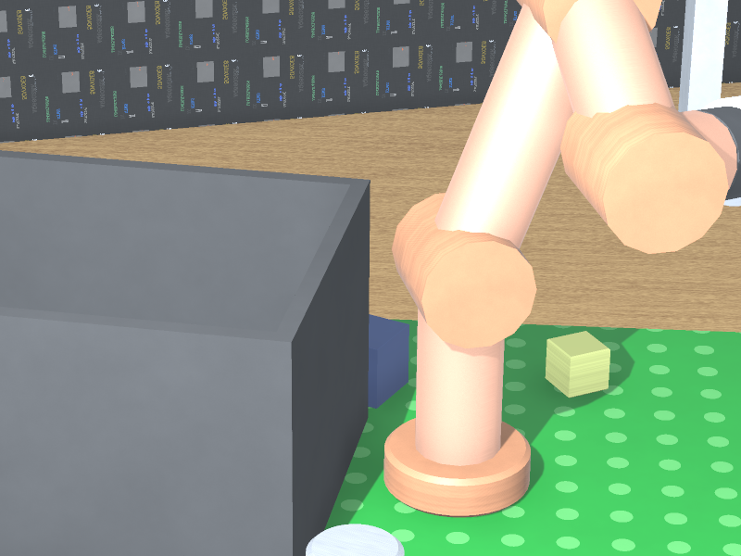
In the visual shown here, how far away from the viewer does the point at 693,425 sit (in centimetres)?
190.5

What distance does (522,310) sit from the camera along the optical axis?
1.71 meters

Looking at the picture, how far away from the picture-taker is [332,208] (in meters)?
1.82

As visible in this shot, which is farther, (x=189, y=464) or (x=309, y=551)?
(x=189, y=464)

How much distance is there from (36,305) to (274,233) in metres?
0.23

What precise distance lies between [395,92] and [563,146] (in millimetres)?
3610

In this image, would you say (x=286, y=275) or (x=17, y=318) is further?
(x=286, y=275)

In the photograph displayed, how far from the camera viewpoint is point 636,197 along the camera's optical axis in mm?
1520

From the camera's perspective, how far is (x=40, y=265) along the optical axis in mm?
1893

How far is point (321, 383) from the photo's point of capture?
1682 mm

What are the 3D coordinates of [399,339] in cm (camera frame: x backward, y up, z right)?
(-193.8, -5.3, 2.5)

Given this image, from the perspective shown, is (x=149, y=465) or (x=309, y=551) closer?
(x=309, y=551)

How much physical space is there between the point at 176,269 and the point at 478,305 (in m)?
0.30

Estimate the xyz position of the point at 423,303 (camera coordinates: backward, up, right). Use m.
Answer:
(-1.684, -0.019, 0.040)

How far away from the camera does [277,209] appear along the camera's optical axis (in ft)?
6.01

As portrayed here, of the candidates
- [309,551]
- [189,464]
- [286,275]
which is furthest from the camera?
[286,275]

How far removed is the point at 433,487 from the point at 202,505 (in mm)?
216

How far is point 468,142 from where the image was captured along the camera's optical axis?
66.85 inches

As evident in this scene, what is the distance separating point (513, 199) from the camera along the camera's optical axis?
168.1cm

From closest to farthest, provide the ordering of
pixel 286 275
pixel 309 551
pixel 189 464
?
pixel 309 551 < pixel 189 464 < pixel 286 275

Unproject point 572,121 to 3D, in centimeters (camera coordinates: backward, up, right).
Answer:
(-158.6, 11.0, 14.3)

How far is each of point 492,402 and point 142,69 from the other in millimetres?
3356

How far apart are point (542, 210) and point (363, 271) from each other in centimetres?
288.2
